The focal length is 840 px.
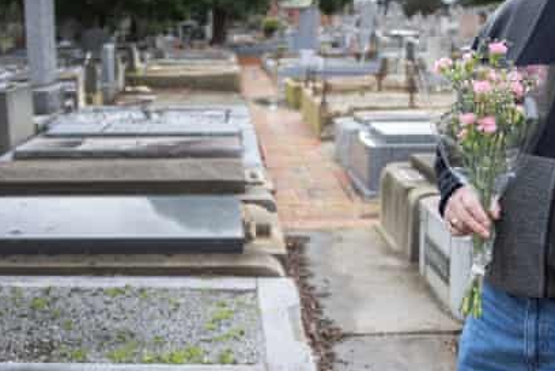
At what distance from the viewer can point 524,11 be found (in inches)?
90.8

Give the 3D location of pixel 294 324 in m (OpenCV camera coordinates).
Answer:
(0.09, 0.75, 4.46)

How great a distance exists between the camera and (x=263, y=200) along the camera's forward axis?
7165mm

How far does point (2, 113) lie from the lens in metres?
9.28

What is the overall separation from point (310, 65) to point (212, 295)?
1792 centimetres

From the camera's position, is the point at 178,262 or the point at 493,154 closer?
the point at 493,154

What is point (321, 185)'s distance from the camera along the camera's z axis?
1079cm

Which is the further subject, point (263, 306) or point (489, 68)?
point (263, 306)

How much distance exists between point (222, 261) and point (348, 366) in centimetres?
115

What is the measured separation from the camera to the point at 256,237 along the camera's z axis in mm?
6350

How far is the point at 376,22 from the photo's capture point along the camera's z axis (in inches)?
1337

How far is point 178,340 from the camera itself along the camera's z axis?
4.19m

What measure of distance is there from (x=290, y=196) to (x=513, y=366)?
25.6 ft

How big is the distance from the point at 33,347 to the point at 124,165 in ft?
13.8

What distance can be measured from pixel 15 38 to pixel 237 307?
47.4 meters

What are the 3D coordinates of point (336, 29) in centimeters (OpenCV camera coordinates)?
(313, -832, 4514)

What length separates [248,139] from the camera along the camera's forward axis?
10.6m

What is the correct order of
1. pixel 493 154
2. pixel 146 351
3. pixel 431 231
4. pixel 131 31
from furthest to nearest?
pixel 131 31, pixel 431 231, pixel 146 351, pixel 493 154

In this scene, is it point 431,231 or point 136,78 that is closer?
point 431,231

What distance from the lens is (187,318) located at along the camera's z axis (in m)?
4.50

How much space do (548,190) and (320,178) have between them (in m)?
9.09

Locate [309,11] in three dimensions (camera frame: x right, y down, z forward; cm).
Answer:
(121, -665, 3239)

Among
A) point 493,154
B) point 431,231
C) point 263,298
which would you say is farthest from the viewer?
point 431,231
